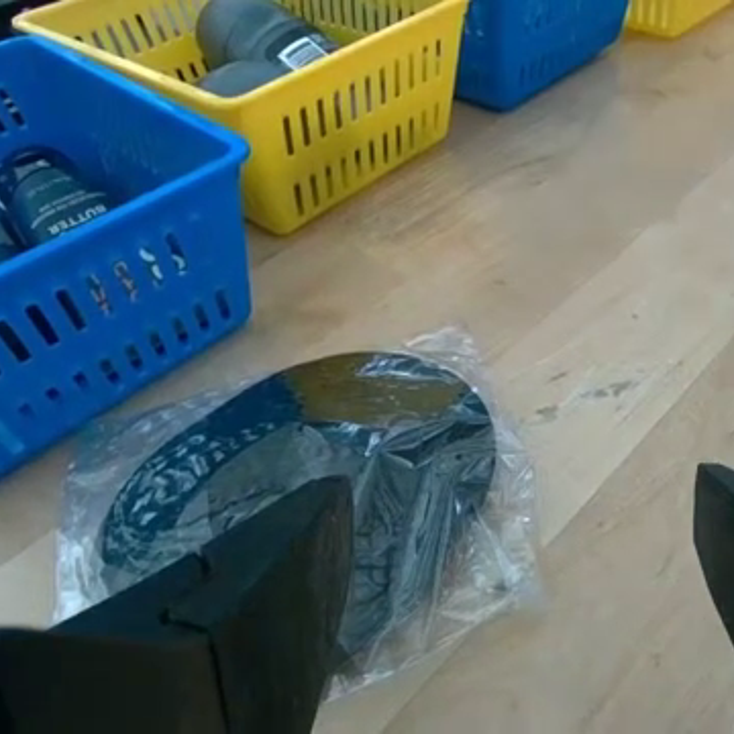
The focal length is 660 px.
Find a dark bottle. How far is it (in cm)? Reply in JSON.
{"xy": [51, 202], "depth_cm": 21.8}
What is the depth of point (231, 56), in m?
0.274
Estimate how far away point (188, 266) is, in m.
0.175
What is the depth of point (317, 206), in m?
0.234
